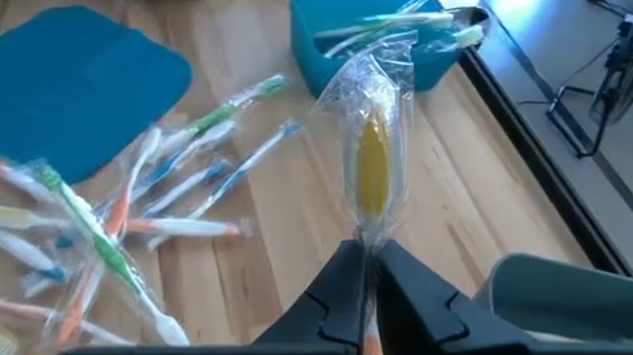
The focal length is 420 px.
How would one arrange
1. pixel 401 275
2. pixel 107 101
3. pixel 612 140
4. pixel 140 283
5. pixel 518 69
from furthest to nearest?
1. pixel 518 69
2. pixel 612 140
3. pixel 107 101
4. pixel 140 283
5. pixel 401 275

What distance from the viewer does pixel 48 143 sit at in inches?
15.26

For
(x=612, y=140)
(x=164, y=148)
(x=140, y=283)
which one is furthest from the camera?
(x=612, y=140)

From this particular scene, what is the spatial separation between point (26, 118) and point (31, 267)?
15.9cm

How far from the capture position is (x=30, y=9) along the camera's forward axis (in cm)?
48.1

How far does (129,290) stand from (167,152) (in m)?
0.14

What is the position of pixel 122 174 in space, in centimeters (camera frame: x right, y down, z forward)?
(-17.4, -0.3, 38.4)

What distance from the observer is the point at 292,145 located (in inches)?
17.26

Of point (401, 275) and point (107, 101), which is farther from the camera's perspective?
point (107, 101)

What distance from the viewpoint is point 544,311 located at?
0.36 metres

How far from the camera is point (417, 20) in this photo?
0.48 meters

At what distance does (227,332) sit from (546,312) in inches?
10.80

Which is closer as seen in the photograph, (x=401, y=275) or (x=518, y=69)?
(x=401, y=275)

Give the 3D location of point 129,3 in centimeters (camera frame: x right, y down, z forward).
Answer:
(-22.7, -21.1, 51.8)

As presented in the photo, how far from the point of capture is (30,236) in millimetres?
325

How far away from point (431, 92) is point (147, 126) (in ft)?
1.09

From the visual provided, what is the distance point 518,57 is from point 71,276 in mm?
2250

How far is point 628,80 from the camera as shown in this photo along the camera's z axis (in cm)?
159.5

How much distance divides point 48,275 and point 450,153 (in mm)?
396

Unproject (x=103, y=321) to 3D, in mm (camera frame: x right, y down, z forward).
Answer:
(-157, 106, 312)

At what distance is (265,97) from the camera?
469 mm

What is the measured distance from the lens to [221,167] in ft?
1.30

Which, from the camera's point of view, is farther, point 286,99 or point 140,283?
point 286,99
